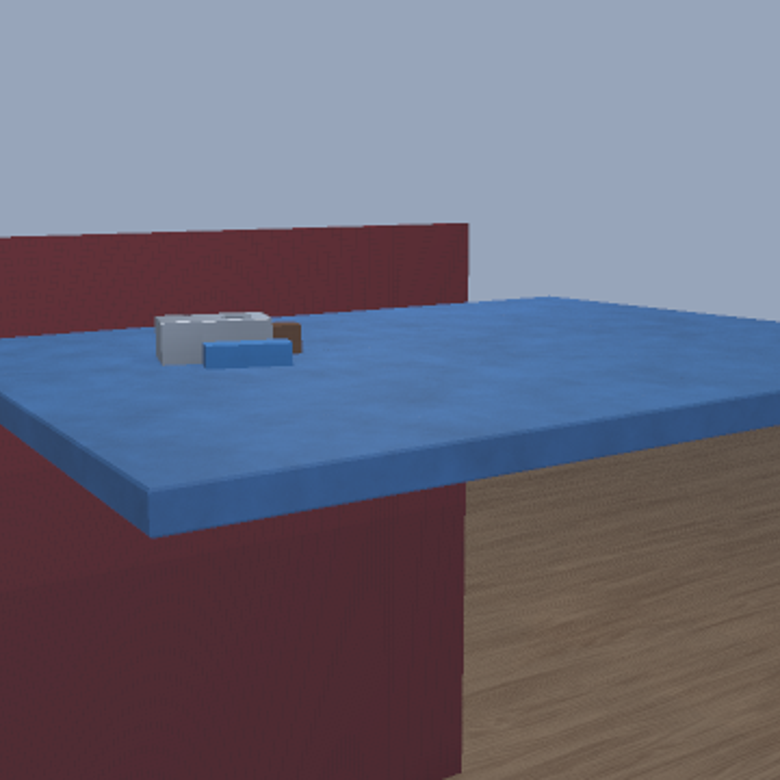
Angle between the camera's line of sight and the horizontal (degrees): 11
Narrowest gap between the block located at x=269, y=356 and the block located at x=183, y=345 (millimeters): 8
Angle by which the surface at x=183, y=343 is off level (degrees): 90
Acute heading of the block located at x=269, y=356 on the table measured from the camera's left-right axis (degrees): 16
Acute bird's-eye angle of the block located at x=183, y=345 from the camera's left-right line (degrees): 18
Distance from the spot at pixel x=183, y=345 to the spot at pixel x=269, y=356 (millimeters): 88
